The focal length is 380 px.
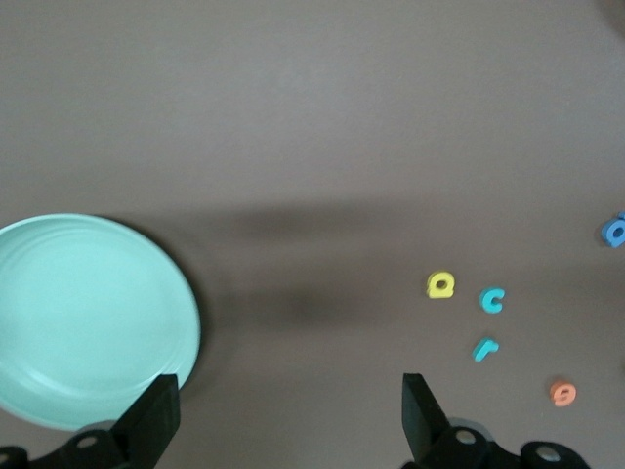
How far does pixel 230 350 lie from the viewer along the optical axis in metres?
0.366

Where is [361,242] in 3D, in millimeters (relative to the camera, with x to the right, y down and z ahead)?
(43, 4, 353)

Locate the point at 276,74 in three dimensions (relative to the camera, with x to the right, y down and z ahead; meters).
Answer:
(-0.032, -0.136, 0.313)

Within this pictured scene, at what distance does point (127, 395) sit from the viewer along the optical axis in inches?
13.95

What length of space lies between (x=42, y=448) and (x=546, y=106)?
582 millimetres

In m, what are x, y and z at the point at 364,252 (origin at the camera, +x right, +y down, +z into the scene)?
(0.046, 0.013, 0.356)

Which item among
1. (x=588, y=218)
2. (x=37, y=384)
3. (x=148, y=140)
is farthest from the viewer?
(x=588, y=218)

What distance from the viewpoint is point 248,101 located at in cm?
31.6

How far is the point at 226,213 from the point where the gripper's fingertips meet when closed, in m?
0.203

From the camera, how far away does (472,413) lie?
409 millimetres

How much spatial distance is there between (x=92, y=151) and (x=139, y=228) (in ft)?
0.239

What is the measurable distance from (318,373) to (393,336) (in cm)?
8.4

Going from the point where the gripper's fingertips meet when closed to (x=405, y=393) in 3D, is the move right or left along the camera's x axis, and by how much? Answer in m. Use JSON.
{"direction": "right", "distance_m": 0.045}

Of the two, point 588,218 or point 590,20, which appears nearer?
point 590,20

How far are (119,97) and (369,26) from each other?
0.699 feet

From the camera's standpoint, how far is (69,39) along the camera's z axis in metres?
0.294

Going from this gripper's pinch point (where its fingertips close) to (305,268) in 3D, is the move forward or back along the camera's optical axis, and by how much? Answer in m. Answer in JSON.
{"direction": "forward", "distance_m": 0.190}

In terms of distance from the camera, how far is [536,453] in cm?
9.5

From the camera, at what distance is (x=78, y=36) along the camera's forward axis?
294 millimetres

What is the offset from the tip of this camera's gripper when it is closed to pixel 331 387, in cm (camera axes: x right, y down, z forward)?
(2.7, 9.0, 22.2)

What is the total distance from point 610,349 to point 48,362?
0.571 m

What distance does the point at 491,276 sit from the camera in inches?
14.69

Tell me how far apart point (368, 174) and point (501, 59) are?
0.151 metres

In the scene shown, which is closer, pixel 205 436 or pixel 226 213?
pixel 226 213

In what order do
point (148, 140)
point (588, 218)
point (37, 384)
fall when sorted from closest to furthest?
point (148, 140) < point (37, 384) < point (588, 218)

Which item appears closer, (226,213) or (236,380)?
(226,213)

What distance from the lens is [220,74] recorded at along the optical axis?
1.014 feet
